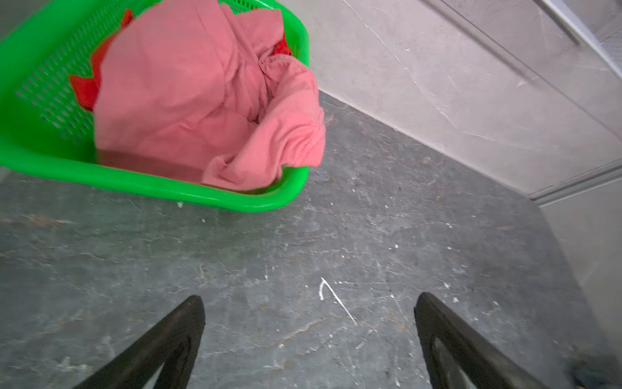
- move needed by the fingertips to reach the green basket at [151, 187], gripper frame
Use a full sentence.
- In the end effector's own frame, reaching the green basket at [151, 187] takes a move of 12.3 cm to the left, 1.1 cm up and 9.2 cm forward.
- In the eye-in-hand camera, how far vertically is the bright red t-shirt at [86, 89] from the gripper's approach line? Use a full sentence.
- The gripper's vertical error to the bright red t-shirt at [86, 89], expressed in its own frame, is 7.2 cm up.
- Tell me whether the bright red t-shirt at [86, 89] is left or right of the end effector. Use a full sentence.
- The bright red t-shirt at [86, 89] is positioned to the gripper's left.
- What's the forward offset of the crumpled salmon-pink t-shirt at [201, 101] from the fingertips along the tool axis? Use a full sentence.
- The forward distance from the fingertips along the gripper's axis to the crumpled salmon-pink t-shirt at [201, 101] is 23.4 cm.
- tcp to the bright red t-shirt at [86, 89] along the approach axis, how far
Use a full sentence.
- To be level with the bright red t-shirt at [86, 89], the gripper must still advance 17.7 cm.
